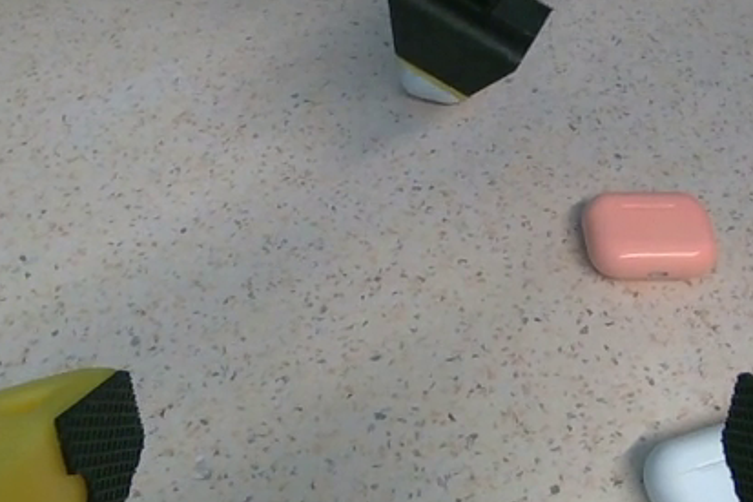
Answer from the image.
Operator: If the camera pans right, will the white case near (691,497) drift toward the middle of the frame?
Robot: Yes.
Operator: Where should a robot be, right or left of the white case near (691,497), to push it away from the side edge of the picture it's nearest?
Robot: Right.
